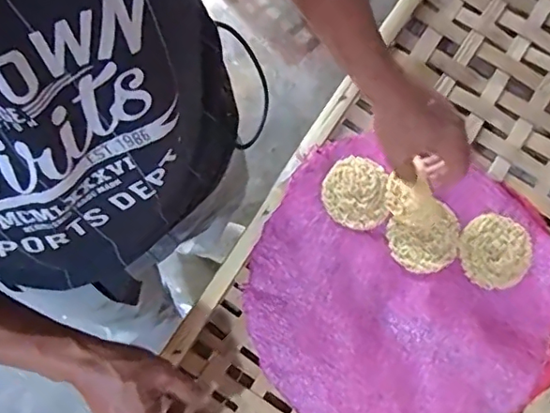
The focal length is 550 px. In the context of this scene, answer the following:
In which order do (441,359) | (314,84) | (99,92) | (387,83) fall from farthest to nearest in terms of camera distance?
(314,84) → (441,359) → (387,83) → (99,92)

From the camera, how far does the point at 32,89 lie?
0.254m

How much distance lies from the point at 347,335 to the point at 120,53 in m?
0.417

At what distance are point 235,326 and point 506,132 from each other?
38.8 cm

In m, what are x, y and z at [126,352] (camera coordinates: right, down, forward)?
(-0.133, 0.130, 0.491)

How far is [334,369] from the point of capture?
58.4cm

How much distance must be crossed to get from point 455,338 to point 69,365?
38.0cm

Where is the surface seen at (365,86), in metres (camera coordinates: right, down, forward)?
(0.083, -0.109, 0.504)

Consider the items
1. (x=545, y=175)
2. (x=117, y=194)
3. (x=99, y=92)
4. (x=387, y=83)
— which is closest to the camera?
(x=99, y=92)

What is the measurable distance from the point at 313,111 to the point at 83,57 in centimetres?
113.9

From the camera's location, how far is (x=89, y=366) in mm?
468

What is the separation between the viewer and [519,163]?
0.645 meters

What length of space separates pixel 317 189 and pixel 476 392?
0.894ft

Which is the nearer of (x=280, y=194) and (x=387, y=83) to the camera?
(x=387, y=83)

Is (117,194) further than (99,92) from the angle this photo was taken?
Yes

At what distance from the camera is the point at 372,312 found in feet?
1.962

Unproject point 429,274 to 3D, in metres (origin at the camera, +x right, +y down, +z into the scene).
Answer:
(0.169, 0.074, 0.602)

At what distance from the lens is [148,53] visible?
28.5 centimetres

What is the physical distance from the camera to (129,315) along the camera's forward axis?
2.613 feet

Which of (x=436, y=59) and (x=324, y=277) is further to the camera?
(x=436, y=59)

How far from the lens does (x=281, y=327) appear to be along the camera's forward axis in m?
0.594

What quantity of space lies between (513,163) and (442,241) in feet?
0.448

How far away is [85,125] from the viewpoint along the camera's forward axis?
305 millimetres
